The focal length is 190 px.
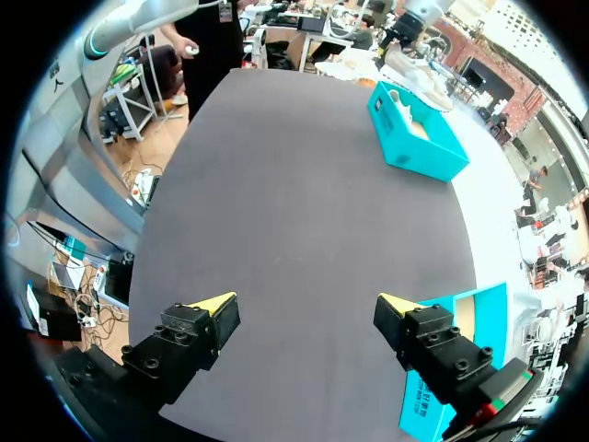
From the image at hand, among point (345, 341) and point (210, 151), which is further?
point (210, 151)

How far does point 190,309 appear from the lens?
0.072 metres

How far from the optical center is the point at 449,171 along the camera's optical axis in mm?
531

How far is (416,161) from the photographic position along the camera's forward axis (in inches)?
20.30

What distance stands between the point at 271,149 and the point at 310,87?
0.435 meters

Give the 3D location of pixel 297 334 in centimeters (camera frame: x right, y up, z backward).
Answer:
(-2.0, -20.6, -32.7)

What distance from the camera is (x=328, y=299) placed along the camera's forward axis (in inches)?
14.33

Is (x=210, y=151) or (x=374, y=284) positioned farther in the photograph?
(x=210, y=151)

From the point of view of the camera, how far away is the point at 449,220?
0.518 m

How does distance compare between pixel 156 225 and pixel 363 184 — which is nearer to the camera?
pixel 156 225

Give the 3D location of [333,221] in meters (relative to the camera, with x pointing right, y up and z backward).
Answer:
(0.057, 0.011, -0.434)

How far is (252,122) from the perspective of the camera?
1.716ft

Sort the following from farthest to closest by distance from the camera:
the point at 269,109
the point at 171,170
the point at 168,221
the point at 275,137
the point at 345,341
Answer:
the point at 269,109
the point at 275,137
the point at 171,170
the point at 168,221
the point at 345,341

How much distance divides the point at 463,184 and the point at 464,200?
0.101 m

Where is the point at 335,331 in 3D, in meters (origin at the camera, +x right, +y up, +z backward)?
(0.054, -0.207, -0.341)

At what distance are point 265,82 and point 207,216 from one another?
647 millimetres

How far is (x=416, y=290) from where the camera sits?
0.403 m

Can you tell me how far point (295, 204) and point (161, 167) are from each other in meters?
1.509

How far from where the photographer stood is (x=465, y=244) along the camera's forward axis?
496 millimetres

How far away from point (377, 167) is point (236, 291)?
1.635 feet

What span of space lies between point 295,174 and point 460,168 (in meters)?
0.575

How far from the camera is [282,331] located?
0.324 meters

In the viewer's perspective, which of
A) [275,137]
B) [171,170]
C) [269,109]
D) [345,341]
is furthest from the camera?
[269,109]
